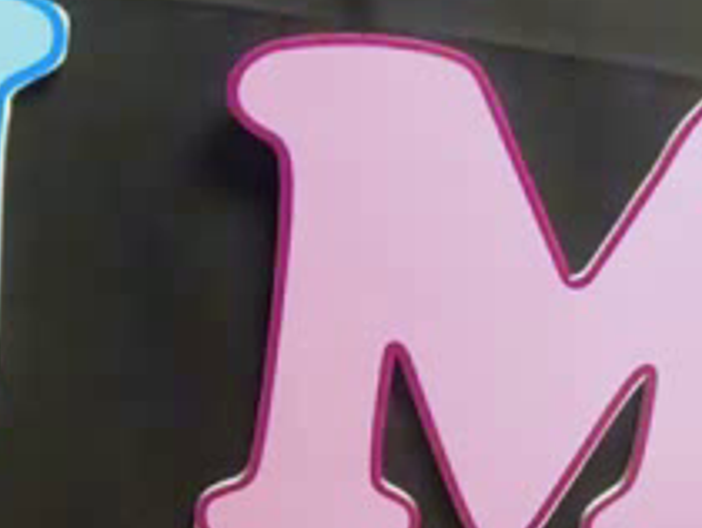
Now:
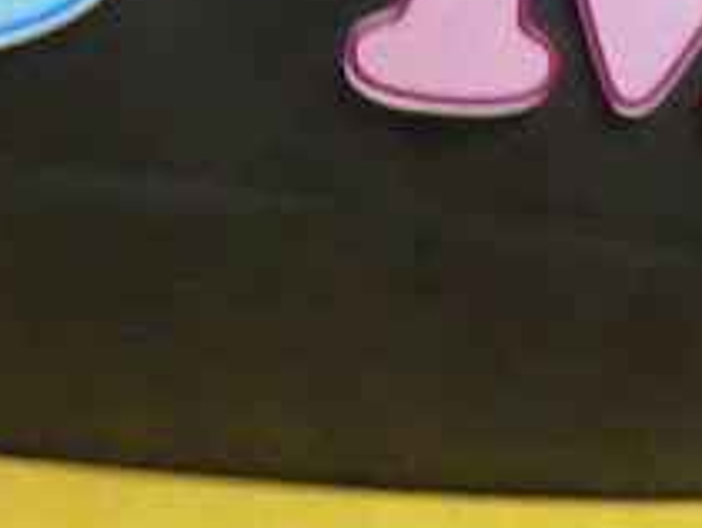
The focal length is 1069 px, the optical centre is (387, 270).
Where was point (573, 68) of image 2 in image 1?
[434, 520]
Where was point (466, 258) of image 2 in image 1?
out of view
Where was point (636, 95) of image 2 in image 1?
out of view
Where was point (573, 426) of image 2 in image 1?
out of view
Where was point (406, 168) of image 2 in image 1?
out of view
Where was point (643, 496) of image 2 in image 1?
out of view
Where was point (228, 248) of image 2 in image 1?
out of view
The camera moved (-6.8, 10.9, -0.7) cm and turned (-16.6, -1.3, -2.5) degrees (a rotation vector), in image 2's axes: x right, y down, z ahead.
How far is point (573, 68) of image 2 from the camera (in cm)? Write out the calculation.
Same point in image 1: (434, 520)
Lens distortion: too large to triangulate
Depth by eye ~ 58.0 cm
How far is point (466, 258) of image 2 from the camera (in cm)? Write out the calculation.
Same point in image 1: out of view, so can't triangulate
Depth by eye ~ 63.8 cm
